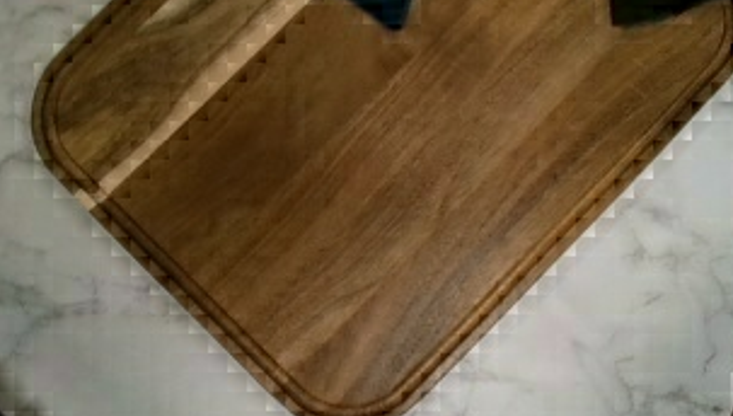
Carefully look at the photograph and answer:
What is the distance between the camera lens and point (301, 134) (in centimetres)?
46.5

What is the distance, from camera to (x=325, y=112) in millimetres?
467

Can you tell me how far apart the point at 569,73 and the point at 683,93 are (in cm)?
7.2

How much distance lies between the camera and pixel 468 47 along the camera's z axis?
472 mm

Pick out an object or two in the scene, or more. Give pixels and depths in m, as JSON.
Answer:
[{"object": "brown board", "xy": [385, 192], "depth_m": 0.459}]

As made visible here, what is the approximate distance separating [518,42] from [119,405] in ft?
1.10

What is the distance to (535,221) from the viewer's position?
0.46 metres

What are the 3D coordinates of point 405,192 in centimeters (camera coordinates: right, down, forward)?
(2.4, -1.0, 45.9)

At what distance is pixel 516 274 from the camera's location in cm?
45.1

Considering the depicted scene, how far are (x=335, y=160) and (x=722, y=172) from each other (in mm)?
243

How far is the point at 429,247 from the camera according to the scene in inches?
17.88

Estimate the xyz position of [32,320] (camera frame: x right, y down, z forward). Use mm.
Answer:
(-208, 70, 466)

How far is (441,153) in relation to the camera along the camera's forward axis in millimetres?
462

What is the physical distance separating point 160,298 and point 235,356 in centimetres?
6.2

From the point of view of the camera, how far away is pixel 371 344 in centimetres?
44.7
